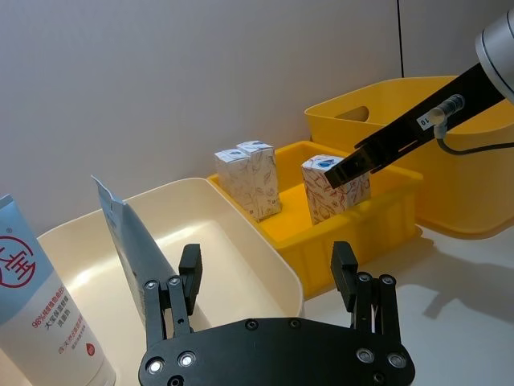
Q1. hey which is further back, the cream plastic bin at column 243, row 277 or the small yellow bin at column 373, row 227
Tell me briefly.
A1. The cream plastic bin is further.

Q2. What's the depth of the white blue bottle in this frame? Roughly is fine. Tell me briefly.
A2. 22 cm or so.

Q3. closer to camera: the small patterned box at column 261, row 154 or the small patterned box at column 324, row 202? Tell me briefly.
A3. The small patterned box at column 324, row 202, it seems.

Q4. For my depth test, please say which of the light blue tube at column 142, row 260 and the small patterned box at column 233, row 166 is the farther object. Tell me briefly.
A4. The small patterned box.

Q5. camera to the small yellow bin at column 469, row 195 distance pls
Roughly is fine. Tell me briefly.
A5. Depth: 30 cm.

